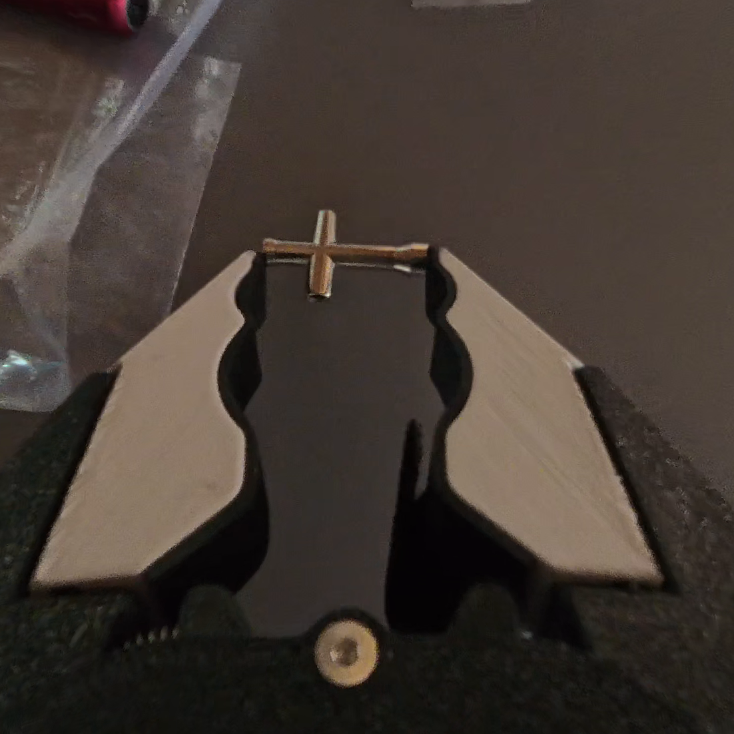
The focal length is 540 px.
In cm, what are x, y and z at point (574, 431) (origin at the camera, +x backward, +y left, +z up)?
(-8.3, -3.1, -0.9)

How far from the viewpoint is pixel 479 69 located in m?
0.171

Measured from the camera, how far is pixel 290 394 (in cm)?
16.4

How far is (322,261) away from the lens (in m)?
0.146

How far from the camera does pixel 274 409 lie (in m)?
0.164

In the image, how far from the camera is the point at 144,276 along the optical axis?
16.5 cm

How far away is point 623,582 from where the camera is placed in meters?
0.066

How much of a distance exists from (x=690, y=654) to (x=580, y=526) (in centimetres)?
1.6

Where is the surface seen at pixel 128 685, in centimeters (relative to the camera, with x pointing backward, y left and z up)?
(-5.2, 2.2, -2.8)

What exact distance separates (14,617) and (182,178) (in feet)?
0.460

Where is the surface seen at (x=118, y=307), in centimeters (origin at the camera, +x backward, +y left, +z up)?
(-16.4, 7.8, 2.0)

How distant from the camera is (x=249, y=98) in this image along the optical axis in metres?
0.169

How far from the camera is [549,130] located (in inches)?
6.71

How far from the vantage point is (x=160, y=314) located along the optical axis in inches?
6.47
